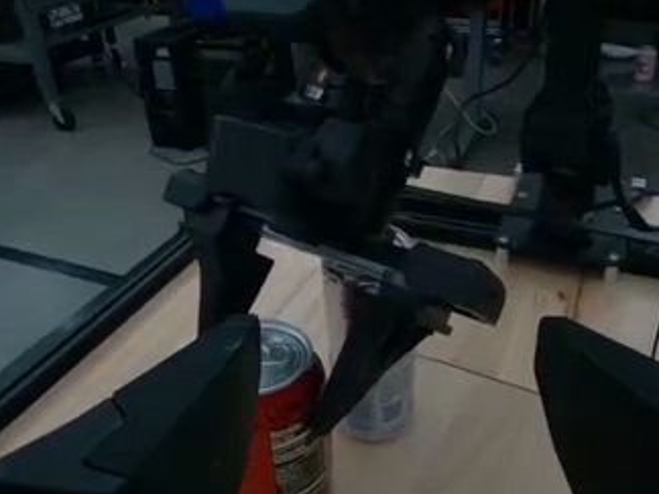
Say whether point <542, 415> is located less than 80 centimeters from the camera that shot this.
Yes.
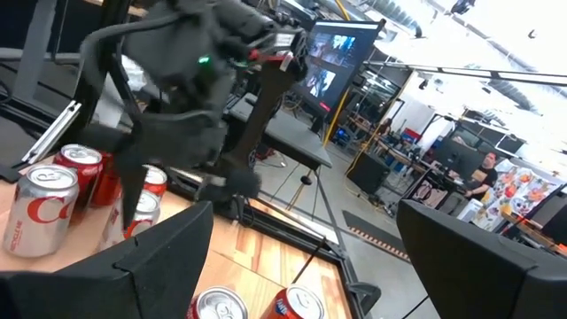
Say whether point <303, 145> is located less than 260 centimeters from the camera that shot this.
Yes.
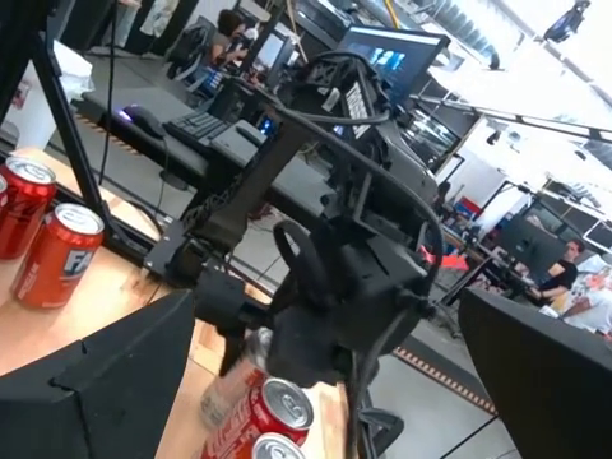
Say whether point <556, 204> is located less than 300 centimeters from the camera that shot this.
No.
